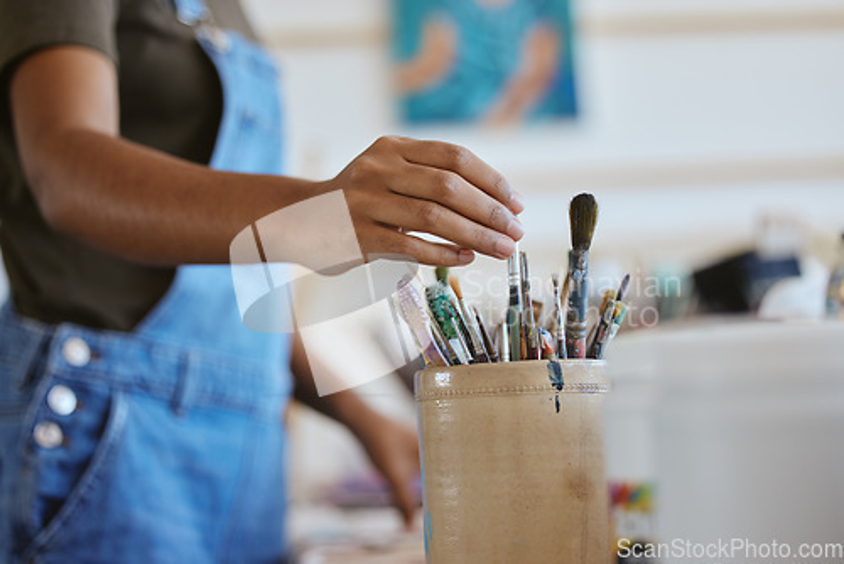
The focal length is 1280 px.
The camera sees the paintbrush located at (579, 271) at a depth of 102.3 centimetres.
